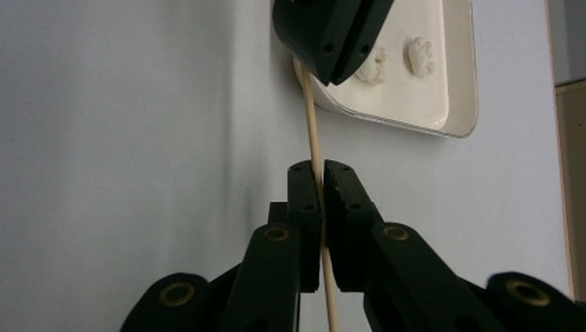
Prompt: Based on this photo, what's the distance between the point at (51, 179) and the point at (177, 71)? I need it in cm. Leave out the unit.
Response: 5.4

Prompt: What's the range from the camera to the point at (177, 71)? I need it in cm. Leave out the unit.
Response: 11.1

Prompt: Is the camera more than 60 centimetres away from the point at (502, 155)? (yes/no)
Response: no

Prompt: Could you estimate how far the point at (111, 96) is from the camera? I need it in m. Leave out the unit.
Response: 0.098

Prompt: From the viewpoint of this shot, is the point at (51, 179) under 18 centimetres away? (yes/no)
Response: yes

